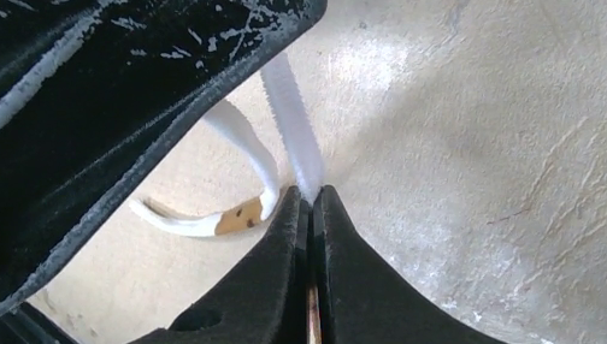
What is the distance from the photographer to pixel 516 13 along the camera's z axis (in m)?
0.156

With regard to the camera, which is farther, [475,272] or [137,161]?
[475,272]

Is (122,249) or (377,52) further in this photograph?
(122,249)

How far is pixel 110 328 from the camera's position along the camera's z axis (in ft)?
1.107

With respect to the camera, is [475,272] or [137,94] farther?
[475,272]

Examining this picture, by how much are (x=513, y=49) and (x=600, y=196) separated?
0.049m

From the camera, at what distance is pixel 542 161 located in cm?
15.3

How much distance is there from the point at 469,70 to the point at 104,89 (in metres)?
0.117

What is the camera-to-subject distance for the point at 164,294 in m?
0.290

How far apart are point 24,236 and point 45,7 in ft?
0.135

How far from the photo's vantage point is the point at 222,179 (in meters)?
0.247

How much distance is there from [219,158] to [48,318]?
0.838ft

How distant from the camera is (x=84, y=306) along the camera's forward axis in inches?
13.99

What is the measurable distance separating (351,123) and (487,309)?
0.268 ft

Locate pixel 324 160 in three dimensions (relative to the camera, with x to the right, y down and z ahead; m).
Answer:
(0.008, -0.004, 0.207)

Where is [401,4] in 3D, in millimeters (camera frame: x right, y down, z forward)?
(33, -56, 181)

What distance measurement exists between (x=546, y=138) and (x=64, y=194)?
0.421 feet

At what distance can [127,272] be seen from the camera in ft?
1.029

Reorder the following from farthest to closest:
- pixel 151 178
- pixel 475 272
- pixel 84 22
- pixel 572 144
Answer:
pixel 151 178
pixel 475 272
pixel 572 144
pixel 84 22

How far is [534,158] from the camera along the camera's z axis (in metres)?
0.155

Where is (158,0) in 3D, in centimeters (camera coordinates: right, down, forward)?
(-2.2, -2.6, 8.4)

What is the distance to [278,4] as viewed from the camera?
0.093m

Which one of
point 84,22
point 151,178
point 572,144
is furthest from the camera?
point 151,178
